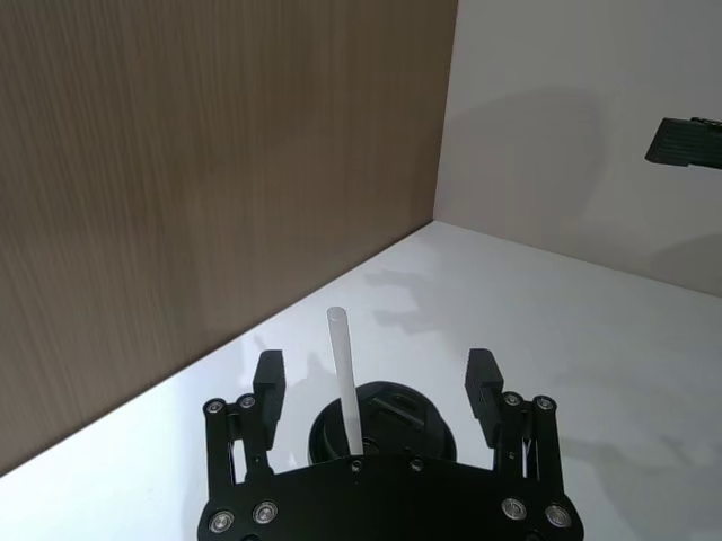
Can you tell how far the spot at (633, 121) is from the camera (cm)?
62cm.
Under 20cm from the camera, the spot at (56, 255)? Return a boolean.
False
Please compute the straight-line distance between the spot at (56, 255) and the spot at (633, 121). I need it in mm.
708mm.
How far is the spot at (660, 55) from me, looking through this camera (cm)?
58cm.
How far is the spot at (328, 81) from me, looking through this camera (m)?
0.51m.
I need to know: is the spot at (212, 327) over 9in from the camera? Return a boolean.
True
